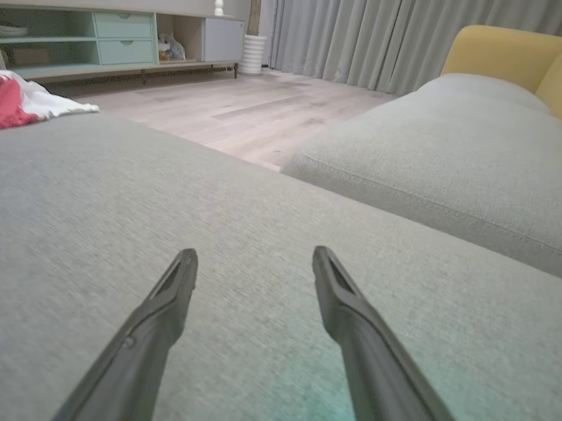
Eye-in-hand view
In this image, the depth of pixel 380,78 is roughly 3.285 metres.
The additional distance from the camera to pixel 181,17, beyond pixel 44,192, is 2.199 metres.
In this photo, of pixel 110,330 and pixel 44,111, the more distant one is pixel 44,111.
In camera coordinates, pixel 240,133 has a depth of 1.538 metres.
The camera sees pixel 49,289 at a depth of 0.120 metres.
